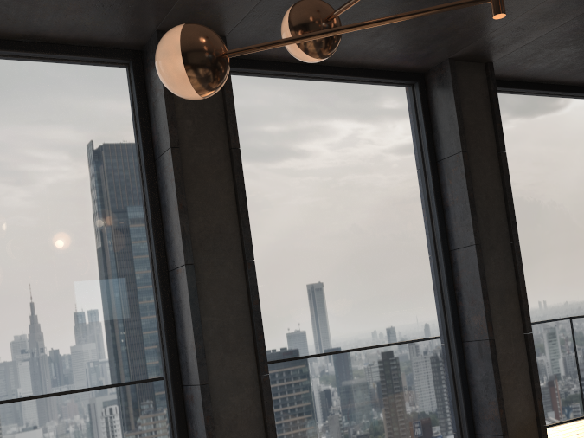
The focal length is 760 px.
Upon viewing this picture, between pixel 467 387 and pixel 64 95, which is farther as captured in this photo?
pixel 467 387

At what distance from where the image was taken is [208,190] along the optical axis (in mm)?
4005

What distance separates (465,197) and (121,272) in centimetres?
218

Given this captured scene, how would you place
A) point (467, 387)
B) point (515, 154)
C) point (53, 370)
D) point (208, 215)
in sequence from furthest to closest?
point (515, 154) > point (467, 387) > point (208, 215) > point (53, 370)

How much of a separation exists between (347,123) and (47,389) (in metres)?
2.37

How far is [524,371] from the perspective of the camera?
15.7ft

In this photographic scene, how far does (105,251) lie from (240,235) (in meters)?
0.69

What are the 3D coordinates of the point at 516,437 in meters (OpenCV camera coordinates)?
(1.41, 1.37, 4.64)

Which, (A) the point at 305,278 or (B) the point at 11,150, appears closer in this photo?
(B) the point at 11,150

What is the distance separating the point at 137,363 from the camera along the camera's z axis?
3922 millimetres

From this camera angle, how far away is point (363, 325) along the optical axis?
460 centimetres

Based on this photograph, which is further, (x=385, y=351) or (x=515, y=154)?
(x=515, y=154)

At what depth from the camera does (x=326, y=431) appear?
4340mm

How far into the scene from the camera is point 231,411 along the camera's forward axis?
382 cm

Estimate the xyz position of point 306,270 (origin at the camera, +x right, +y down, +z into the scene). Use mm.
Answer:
(87, 304, 4489)

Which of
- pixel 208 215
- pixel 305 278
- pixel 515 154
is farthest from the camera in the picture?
pixel 515 154

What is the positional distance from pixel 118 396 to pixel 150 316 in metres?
0.44

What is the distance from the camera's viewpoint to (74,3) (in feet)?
12.0

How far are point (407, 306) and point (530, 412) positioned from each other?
41.6 inches

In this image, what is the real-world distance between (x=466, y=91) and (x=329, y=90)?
3.01 feet

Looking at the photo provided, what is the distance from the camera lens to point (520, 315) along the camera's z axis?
4.85m

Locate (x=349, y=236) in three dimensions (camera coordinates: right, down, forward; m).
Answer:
(0.36, 0.11, 4.68)

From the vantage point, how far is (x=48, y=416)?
3676mm
